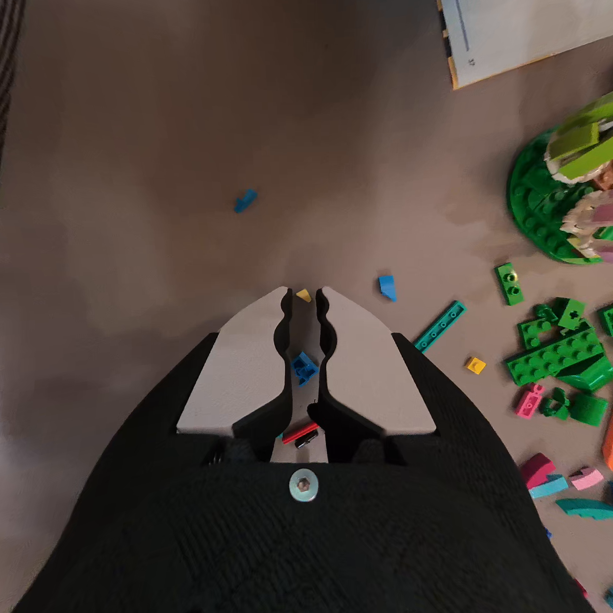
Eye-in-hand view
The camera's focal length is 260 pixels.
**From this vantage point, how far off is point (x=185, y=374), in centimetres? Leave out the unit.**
7.8

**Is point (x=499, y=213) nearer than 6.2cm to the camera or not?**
no

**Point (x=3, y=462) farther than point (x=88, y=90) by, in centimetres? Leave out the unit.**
3.5

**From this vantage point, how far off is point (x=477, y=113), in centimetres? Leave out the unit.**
13.8

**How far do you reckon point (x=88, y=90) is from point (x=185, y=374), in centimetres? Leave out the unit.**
17.2

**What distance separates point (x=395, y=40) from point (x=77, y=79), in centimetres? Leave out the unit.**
17.1

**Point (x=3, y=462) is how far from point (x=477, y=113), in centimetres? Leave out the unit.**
36.6

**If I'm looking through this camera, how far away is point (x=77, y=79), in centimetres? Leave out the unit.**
13.9

